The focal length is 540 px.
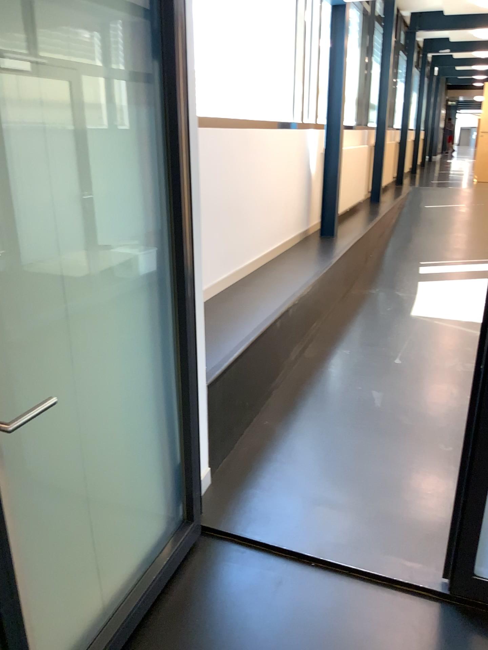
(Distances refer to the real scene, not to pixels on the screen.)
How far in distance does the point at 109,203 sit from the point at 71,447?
70 centimetres

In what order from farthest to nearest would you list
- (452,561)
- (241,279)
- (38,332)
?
(241,279), (452,561), (38,332)

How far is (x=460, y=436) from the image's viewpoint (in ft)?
9.28

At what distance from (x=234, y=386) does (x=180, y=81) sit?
59.1 inches

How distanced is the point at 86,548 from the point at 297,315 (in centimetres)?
246

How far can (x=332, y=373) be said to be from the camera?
3.61 m

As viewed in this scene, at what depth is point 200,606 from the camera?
187 cm

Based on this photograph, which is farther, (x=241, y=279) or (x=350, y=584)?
(x=241, y=279)

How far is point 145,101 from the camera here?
5.25ft

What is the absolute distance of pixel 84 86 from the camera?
139 cm

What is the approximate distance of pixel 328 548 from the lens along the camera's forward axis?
82.1 inches

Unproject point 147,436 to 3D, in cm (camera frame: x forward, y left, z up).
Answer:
(191, 34, -42)

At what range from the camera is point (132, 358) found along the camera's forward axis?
5.78 feet

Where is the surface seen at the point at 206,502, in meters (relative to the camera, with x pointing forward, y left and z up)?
(2.32, 0.16, -0.79)

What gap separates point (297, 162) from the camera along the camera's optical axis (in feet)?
16.3

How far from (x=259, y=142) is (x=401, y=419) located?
2.35 metres

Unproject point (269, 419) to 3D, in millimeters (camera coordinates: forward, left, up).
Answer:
(3033, -148, -566)

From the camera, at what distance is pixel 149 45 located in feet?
5.22

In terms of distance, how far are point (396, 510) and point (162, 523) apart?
0.98 metres

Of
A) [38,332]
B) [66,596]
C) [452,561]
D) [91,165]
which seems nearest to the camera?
[38,332]

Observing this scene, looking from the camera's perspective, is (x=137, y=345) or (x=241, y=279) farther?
(x=241, y=279)

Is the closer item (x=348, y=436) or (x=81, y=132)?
(x=81, y=132)

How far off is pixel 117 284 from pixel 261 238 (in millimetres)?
2928
